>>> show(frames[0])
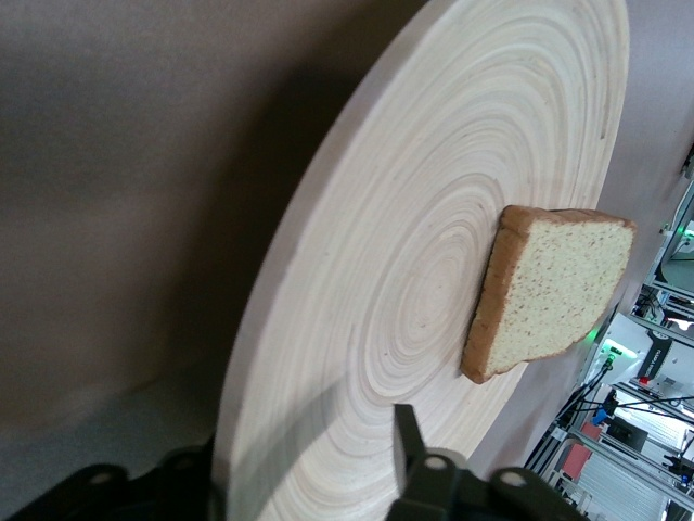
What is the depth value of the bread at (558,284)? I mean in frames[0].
about 271 millimeters
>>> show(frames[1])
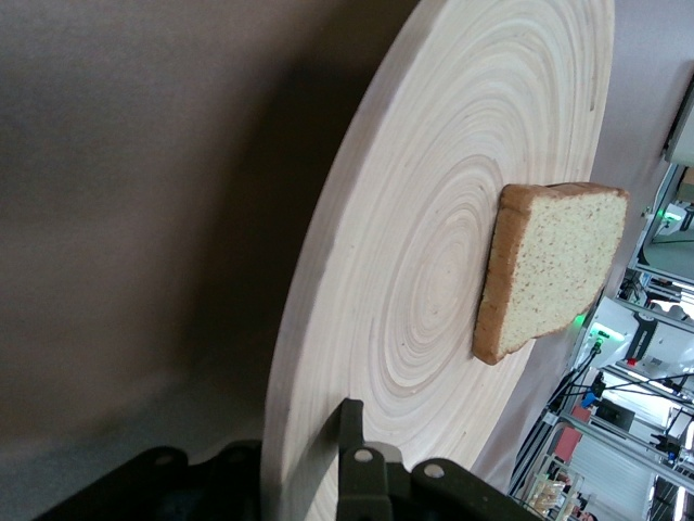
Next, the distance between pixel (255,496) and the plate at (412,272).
about 112 millimeters
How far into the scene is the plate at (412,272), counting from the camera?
about 181 millimeters
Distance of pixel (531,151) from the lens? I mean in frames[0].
about 224 millimeters
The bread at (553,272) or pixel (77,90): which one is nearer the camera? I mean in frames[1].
pixel (77,90)
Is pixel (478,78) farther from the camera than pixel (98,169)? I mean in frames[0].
yep
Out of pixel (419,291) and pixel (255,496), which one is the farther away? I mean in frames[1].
pixel (419,291)
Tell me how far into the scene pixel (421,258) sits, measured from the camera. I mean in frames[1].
about 183 millimeters
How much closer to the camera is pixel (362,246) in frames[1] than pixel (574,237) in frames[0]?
136 millimeters
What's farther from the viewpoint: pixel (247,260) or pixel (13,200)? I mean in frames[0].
pixel (247,260)
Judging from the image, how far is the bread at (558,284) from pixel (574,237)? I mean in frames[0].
about 33 millimeters
